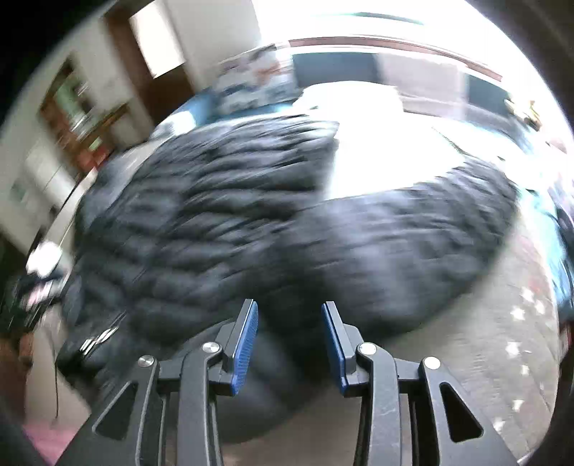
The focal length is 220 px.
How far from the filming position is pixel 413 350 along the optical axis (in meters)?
0.172

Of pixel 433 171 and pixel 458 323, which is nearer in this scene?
pixel 458 323

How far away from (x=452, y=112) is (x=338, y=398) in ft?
4.705

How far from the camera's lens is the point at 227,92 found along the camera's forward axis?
1143mm

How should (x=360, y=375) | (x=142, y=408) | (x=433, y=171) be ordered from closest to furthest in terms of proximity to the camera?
(x=142, y=408), (x=360, y=375), (x=433, y=171)

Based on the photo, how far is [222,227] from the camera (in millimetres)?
245

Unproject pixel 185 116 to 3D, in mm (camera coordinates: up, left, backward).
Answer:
(713, 559, -955)

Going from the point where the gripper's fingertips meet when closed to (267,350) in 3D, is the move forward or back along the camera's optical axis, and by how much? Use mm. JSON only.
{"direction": "forward", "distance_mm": 31}

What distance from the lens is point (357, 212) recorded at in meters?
0.194

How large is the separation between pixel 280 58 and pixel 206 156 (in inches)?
45.01

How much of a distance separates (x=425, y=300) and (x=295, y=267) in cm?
10.9

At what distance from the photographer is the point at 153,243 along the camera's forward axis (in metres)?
0.261

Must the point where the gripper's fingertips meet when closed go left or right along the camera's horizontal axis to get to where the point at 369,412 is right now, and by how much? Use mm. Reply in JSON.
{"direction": "right", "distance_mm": 22}

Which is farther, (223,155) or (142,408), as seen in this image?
(223,155)

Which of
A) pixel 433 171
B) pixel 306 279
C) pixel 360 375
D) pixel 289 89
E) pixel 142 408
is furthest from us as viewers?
pixel 289 89

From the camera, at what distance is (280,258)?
182mm

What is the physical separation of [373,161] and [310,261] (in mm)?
231

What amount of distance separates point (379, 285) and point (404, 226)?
6.9cm

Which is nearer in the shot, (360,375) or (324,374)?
(360,375)

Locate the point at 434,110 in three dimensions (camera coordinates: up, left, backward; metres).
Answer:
(0.770, -0.828, -0.853)

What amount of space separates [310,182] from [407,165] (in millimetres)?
173

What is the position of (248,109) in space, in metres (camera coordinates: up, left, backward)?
(0.894, 0.254, -1.210)

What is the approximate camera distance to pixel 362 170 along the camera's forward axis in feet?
0.973

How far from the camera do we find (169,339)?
7.53 inches

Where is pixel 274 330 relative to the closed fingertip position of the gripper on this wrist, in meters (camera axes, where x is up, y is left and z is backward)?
(-0.031, 0.011, -0.040)

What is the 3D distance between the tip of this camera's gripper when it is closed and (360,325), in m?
0.054

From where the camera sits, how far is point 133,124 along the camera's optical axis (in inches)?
61.65
